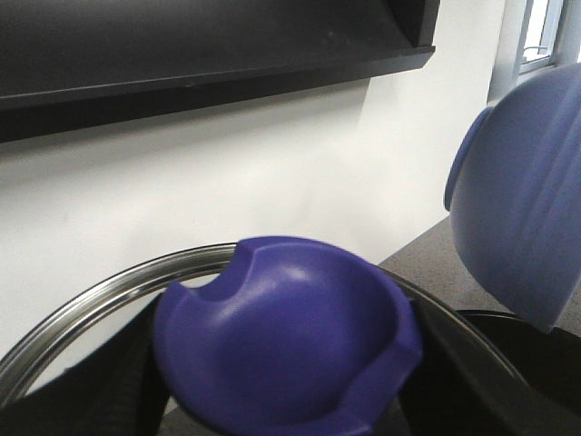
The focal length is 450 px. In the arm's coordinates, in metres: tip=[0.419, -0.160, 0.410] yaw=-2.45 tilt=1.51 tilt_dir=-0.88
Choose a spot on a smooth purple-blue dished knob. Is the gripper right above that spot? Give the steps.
Smooth purple-blue dished knob: pixel (300, 342)
Going straight down, the gripper lands at: (289, 327)
Error right in the picture ~ 0.003 m
Error up in the picture ~ -0.017 m
Picture right, in the arm's axes = (cos(yaw), sin(yaw)) = (cos(-2.45), sin(-2.45)) = (-0.770, -0.638)
Picture up, in the arm's axes = (-sin(yaw), cos(yaw)) = (0.638, -0.770)
Move = error right * picture right + error up * picture up = 0.003 * (-0.770, -0.638) + (-0.017) * (0.638, -0.770) = (-0.013, 0.011) m
Goal = tip + move = (0.419, -0.160) + (-0.013, 0.011) = (0.406, -0.149) m
Length of the move = sqrt((-0.013)**2 + 0.011**2) = 0.017 m
Lined up (within 0.02 m)? 0.017 < 0.02, so yes
